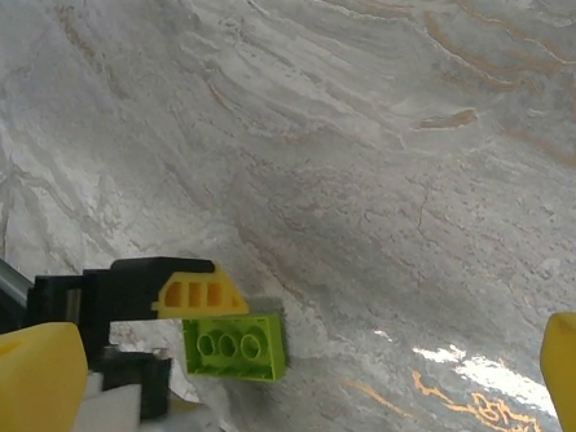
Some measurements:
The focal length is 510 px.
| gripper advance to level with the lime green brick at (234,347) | 13 centimetres. |
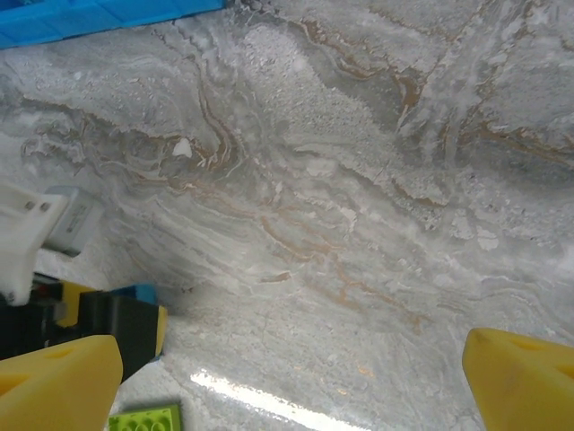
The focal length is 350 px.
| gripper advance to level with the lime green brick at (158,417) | 11 centimetres. |
